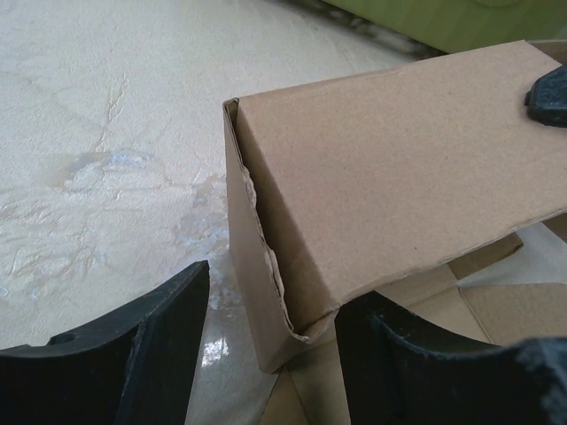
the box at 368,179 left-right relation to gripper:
right
